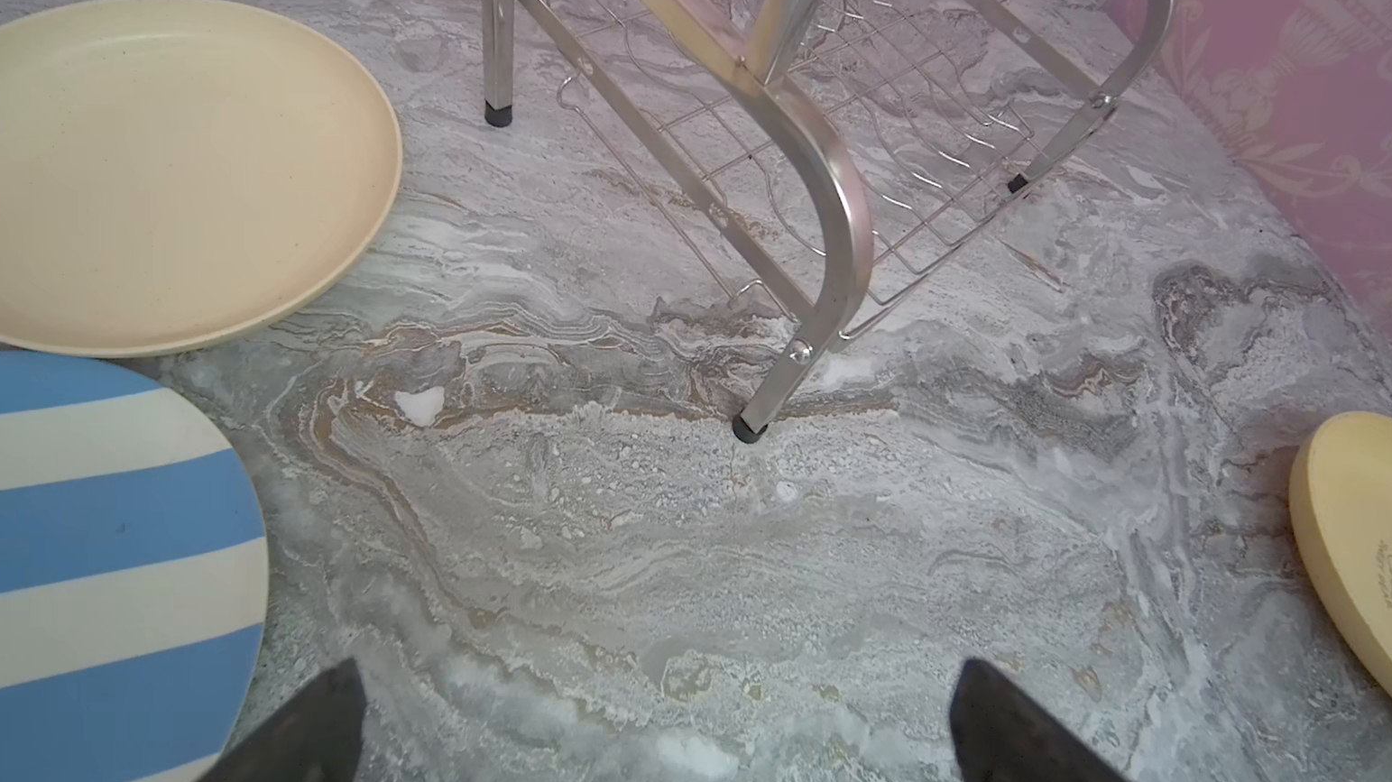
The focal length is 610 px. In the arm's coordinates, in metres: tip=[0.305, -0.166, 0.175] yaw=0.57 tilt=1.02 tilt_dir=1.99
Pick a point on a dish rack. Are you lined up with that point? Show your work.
Dish rack: pixel (843, 219)
Where the gripper would land, going straight down: (545, 721)
Gap right in the image: about 0.070 m
Gap up in the image: about 0.127 m
Image right, in the arm's axes = (cos(yaw), sin(yaw)) = (cos(0.57), sin(0.57)) = (0.842, 0.540)
Image up, in the arm's axes = (-sin(yaw), cos(yaw)) = (-0.540, 0.842)
Move = gap right * image right + gap up * image up = 0.070 * (0.842, 0.540) + 0.127 * (-0.540, 0.842) = (-0.010, 0.145) m
New position = tip + move = (0.305, -0.166) + (-0.010, 0.145) = (0.295, -0.021) m
Length of the move = sqrt((-0.010)^2 + 0.145^2) = 0.145 m
Lined up (within 0.02 m)? 0.145 >= 0.02, so no
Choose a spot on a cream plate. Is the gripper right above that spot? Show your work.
Cream plate: pixel (125, 174)
Where the gripper would land, going straight down: (545, 721)
Gap right in the image: about -0.217 m
Gap up in the image: about 0.210 m
Image right, in the arm's axes = (cos(yaw), sin(yaw)) = (cos(0.57), sin(0.57)) = (0.842, 0.540)
Image up, in the arm's axes = (-sin(yaw), cos(yaw)) = (-0.540, 0.842)
Move = gap right * image right + gap up * image up = -0.217 * (0.842, 0.540) + 0.210 * (-0.540, 0.842) = (-0.296, 0.060) m
New position = tip + move = (0.305, -0.166) + (-0.296, 0.060) = (0.009, -0.106) m
Length of the move = sqrt((-0.296)^2 + 0.060^2) = 0.302 m
Lined up (within 0.02 m)? 0.302 >= 0.02, so no
